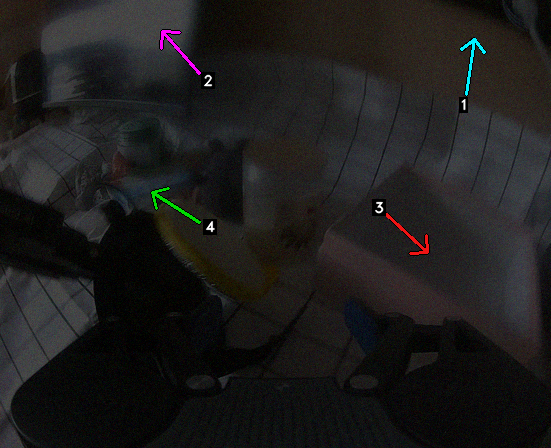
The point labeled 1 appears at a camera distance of 22.3cm.
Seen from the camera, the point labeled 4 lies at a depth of 30.1cm.
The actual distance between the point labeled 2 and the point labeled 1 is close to 42.1cm.
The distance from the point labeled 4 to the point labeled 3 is 32.4cm.
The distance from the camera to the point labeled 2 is 30.4cm.
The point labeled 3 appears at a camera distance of 28.3cm.
